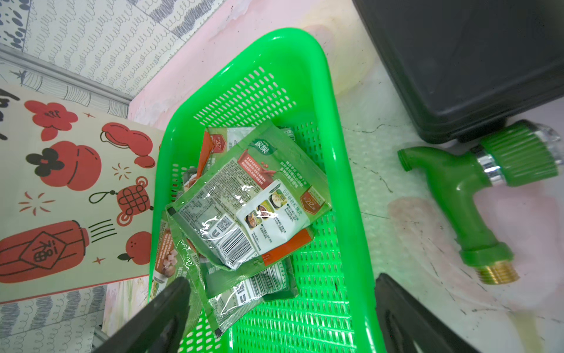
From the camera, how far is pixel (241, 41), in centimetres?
38.7 cm.
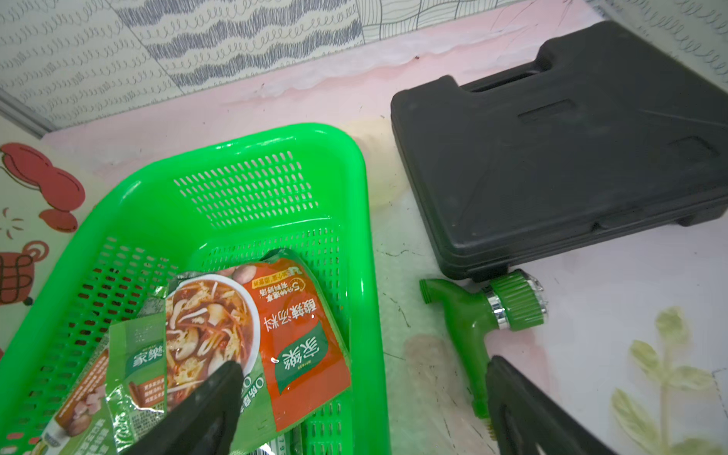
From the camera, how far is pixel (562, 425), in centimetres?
6.5 cm.
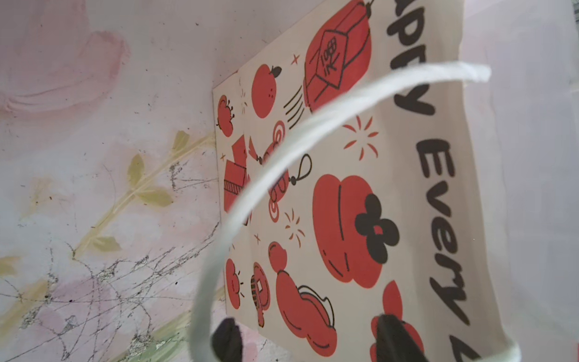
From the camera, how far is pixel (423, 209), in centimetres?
12.0 cm.
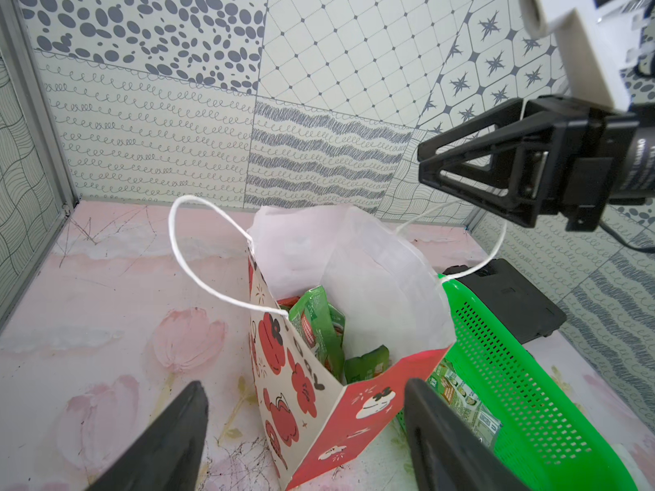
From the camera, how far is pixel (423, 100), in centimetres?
69.4 cm.
